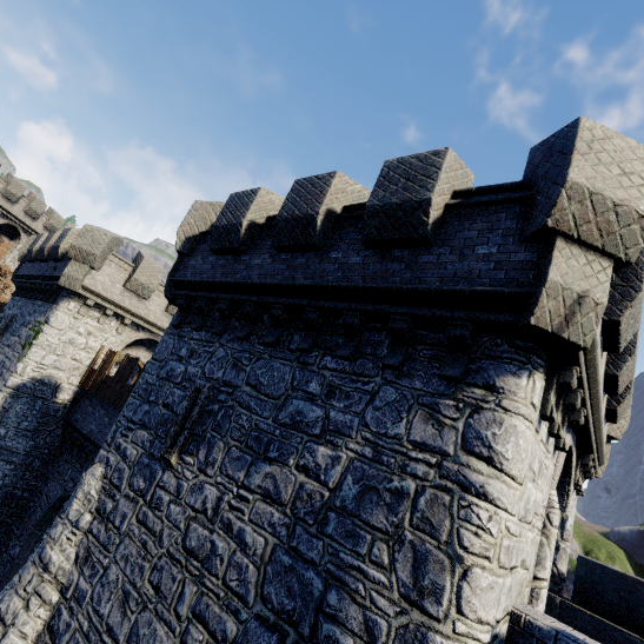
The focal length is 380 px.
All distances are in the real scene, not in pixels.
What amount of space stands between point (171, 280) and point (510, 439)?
32.3 feet

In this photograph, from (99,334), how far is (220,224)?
12.9 metres

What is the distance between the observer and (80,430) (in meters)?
16.7

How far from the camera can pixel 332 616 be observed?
502cm

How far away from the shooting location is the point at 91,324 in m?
18.9

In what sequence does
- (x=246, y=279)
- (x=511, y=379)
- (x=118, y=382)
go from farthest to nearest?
1. (x=118, y=382)
2. (x=246, y=279)
3. (x=511, y=379)

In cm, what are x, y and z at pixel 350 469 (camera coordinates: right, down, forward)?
(45, 231, 588)

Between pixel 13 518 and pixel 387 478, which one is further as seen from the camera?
pixel 13 518

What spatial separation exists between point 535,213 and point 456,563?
189 inches

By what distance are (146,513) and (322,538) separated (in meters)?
4.43

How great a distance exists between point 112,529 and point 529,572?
8.30m

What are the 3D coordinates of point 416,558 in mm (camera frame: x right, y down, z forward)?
(1211, 3036, 4802)

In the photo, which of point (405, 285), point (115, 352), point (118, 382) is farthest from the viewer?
point (115, 352)

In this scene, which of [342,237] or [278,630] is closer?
[278,630]

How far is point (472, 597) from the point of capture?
437 centimetres

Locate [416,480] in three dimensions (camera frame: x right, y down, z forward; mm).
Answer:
(1323, 2228, 5250)

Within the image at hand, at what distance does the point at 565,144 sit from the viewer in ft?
17.7

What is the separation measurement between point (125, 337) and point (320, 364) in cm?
1666

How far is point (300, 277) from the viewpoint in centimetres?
803

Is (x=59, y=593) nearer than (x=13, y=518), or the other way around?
(x=59, y=593)

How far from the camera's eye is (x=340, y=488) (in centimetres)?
582

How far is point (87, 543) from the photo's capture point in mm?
8535

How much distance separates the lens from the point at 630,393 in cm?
992
